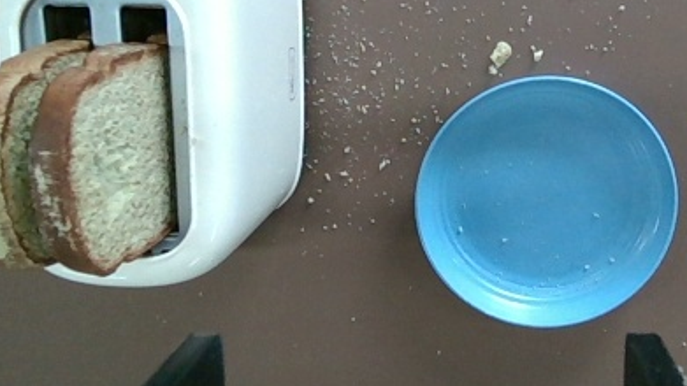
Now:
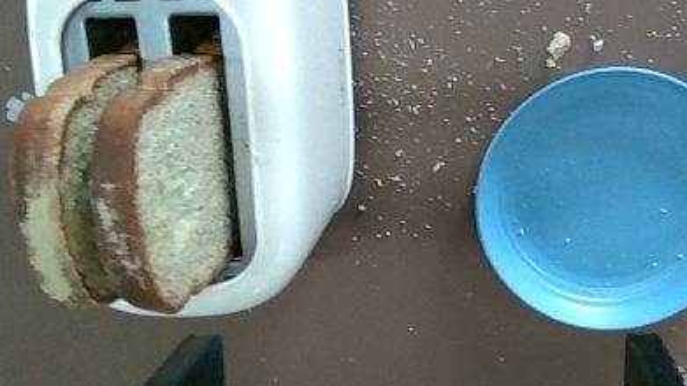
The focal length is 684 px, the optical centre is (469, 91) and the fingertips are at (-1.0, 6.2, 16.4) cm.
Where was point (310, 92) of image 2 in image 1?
[252, 83]
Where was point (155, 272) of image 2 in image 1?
[86, 236]
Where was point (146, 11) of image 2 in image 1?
[100, 1]
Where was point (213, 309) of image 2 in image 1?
[148, 280]
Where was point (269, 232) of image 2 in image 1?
[204, 210]
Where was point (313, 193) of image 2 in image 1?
[254, 179]
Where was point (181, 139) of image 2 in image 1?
[121, 117]
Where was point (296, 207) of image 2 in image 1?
[233, 189]
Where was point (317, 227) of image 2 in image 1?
[257, 211]
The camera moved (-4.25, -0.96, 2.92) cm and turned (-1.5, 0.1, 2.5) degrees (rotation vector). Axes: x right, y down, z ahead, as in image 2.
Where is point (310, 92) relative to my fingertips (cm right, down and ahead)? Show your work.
In image 1: (252, 83)
Lens distortion: small
With the camera's turn undone = (252, 83) rotated by (1.5, -0.1, -2.5) degrees = (250, 75)
Parallax in x = 250 − 310 = -60 px
Pixels from centre = 250 − 469 = -219 px
Depth = (focal length × move right − pixels from centre × move ahead) / parallax = (684 × (-4.25) − (-219) × 2.92) / (-60) = (-2907 − (-639.48)) / (-60) = -2267.52 / (-60) = 37.8 cm
Right of the camera = (x − centre x) × depth / focal length = (310 − 469) × 37.8 / 684 = -8.8 cm
Down from the camera = (y − centre y) × depth / focal length = (92 − 91) × 37.8 / 684 = 0.1 cm
Offset = (right, down, depth) − fingertips = (-8.8, 0.1, 37.8) − (-1.0, 6.2, 16.4) = (-7.8, -6.1, 21.4) cm
Between the fingers? no
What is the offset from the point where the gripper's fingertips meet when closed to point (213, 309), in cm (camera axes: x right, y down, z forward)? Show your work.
In image 1: (148, 280)
Lens distortion: small
With the camera's turn undone = (148, 280) rotated by (1.5, -0.1, -2.5) degrees = (157, 275)
Parallax in x = 157 − 213 = -56 px
Pixels from centre = 157 − 469 = -312 px
Depth = (focal length × move right − pixels from centre × move ahead) / parallax = (684 × (-4.25) − (-312) × 2.92) / (-56) = (-2907 − (-911.04)) / (-56) = -1995.96 / (-56) = 35.6 cm
Right of the camera ≈ -13.5 cm
Down from the camera ≈ 11.5 cm
Offset = (right, down, depth) − fingertips = (-13.5, 11.5, 35.6) − (-1.0, 6.2, 16.4) = (-12.5, 5.3, 19.2) cm
Between the fingers? no
